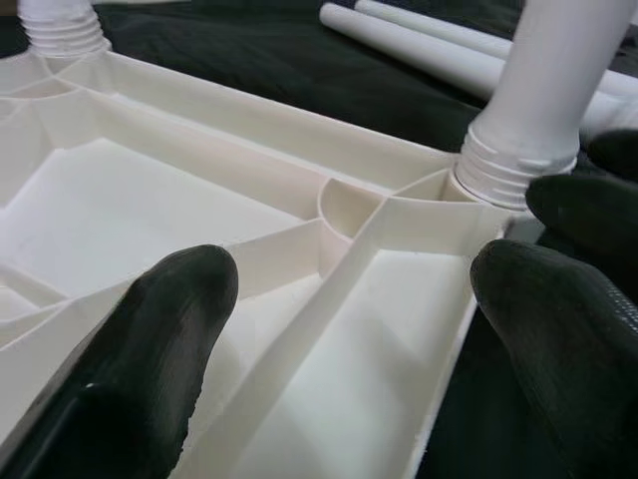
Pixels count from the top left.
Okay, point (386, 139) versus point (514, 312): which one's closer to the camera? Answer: point (514, 312)
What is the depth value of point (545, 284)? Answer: approx. 7.5 centimeters
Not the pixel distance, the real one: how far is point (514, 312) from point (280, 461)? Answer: approx. 8.9 centimeters
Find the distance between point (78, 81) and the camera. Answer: approx. 30.2 centimeters
